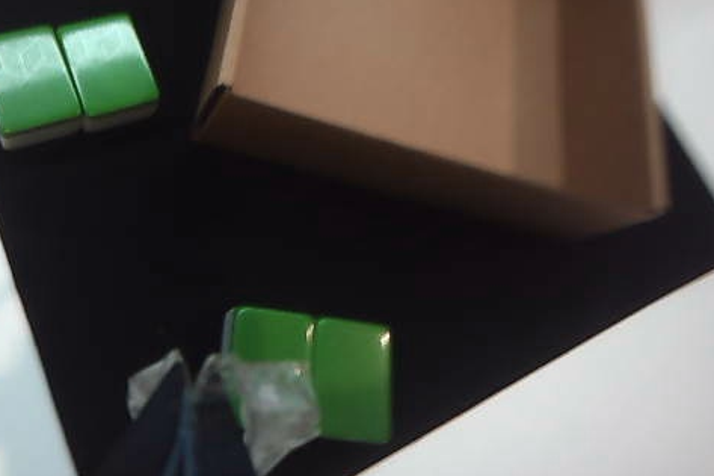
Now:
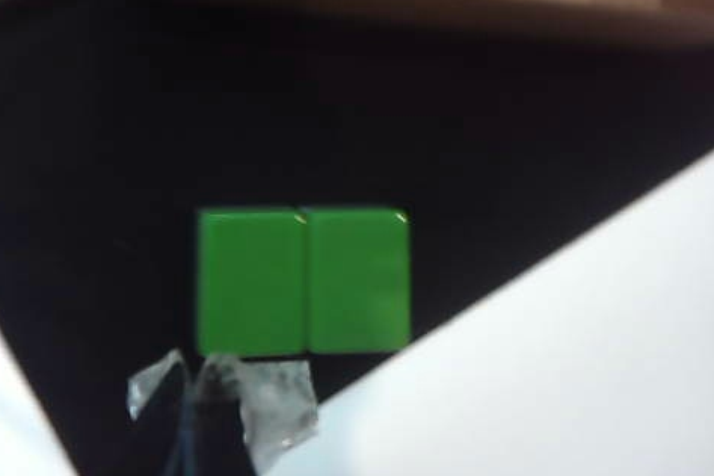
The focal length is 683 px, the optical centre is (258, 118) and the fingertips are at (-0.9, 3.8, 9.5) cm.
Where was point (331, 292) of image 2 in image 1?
[330, 385]
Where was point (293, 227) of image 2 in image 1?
[303, 326]
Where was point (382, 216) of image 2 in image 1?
[373, 328]
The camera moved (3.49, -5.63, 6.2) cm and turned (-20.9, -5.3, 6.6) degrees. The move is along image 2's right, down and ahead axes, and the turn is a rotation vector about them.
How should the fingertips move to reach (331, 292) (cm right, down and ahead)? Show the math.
Same point in image 1: (330, 385)
Lens distortion: small
With the camera's turn undone = (330, 385) rotated by (20.9, 5.3, -6.6) degrees = (403, 113)
Shift in y = 113 − 292 = -179 px
Pixels from centre = 113 − 118 = -5 px
Depth = (focal length × move down − pixels from centre × move ahead) ÷ shift = (683 × (-5.63) − (-5) × 6.2) ÷ (-179) = (-3845.29 − (-31)) ÷ (-179) = -3814.29 ÷ (-179) = 21.3 cm
Right of the camera = (x − centre x) × depth ÷ focal length = (331 − 258) × 21.3 ÷ 683 = 2.3 cm
Down from the camera = (y − centre y) × depth ÷ focal length = (292 − 118) × 21.3 ÷ 683 = 5.4 cm
From the fingertips = (right, down, depth) − fingertips = (2.3, 5.4, 21.3) − (-0.9, 3.8, 9.5) = (3.2, 1.6, 11.8) cm
Is that point where the fingertips would close? no
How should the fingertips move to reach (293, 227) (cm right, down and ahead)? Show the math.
Same point in image 1: (303, 326)
Lens distortion: small
With the camera's turn undone = (303, 326) rotated by (20.9, 5.3, -6.6) degrees = (373, 62)
Shift in y = 62 − 227 = -165 px
Pixels from centre = 62 − 118 = -56 px
Depth = (focal length × move down − pixels from centre × move ahead) ÷ shift = (683 × (-5.63) − (-56) × 6.2) ÷ (-165) = (-3845.29 − (-347.2)) ÷ (-165) = -3498.09 ÷ (-165) = 21.2 cm
Right of the camera = (x − centre x) × depth ÷ focal length = (293 − 258) × 21.2 ÷ 683 = 1.1 cm
Down from the camera = (y − centre y) × depth ÷ focal length = (227 − 118) × 21.2 ÷ 683 = 3.4 cm
From the fingertips = (right, down, depth) − fingertips = (1.1, 3.4, 21.2) − (-0.9, 3.8, 9.5) = (2.0, -0.4, 11.7) cm
Is that point where the fingertips would close? no
